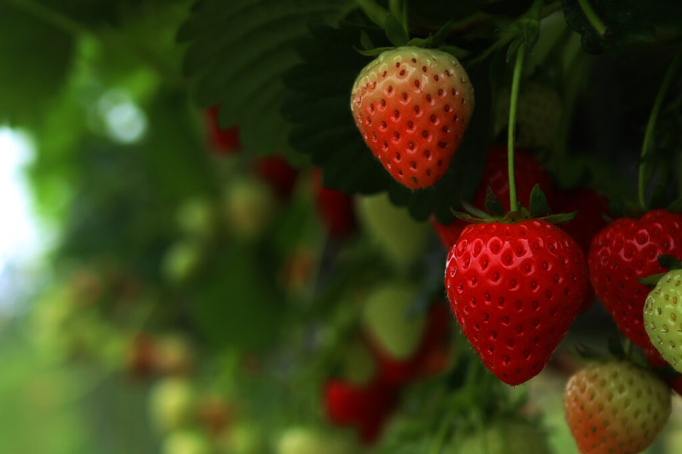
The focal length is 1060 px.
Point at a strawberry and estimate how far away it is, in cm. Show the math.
Position in the image: (516, 292)
Opposite edges: (513, 383), (520, 222)
Span in pixels = √((520 - 513)² + (383 - 222)²) = 161 px
Actual span ≈ 4.1 cm
Depth = focal length × actual span / span in pixels = 1060 × 4.1 / 161 = 27.0 cm
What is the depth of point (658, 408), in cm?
30.7
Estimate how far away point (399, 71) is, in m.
0.269
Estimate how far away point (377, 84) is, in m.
0.274
